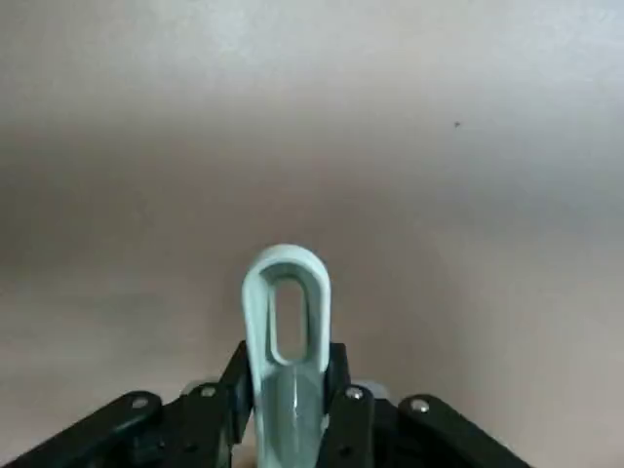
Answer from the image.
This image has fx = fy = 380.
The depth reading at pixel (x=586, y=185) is 265 mm.
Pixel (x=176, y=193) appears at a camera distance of 248 mm.
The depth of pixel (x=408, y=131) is 252 mm.
